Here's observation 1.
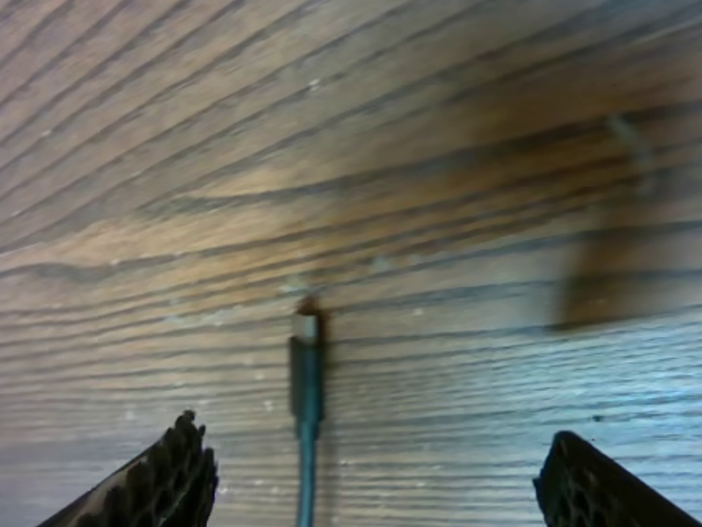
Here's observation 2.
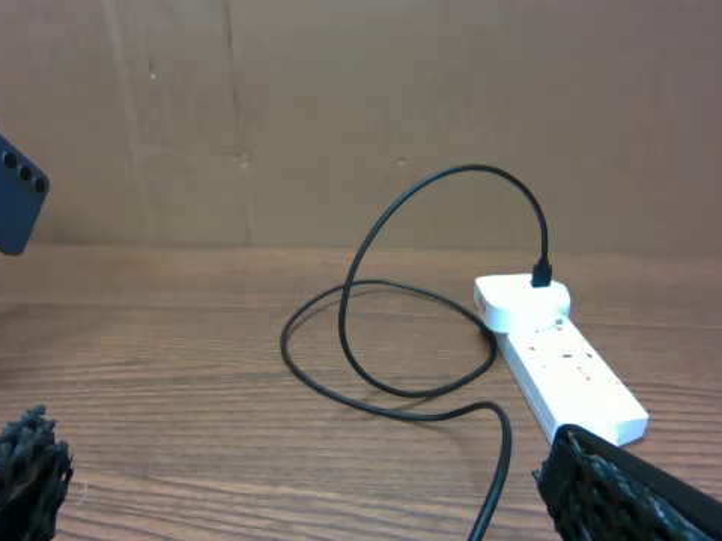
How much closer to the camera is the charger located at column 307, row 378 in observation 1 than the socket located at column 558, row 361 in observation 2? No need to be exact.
22cm.

